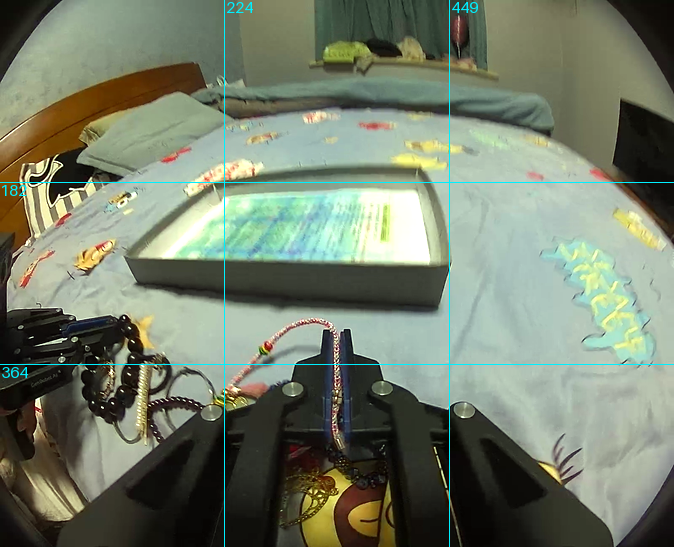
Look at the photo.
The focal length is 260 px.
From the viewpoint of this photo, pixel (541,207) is 25.5 cm away.
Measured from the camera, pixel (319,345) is 15.1 cm away.
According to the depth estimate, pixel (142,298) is 20.3 cm from the camera.
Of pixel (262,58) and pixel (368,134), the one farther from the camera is pixel (262,58).
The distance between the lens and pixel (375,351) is 14.3 cm.
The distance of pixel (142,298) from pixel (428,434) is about 25.9 cm.
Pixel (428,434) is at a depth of 5.7 cm.
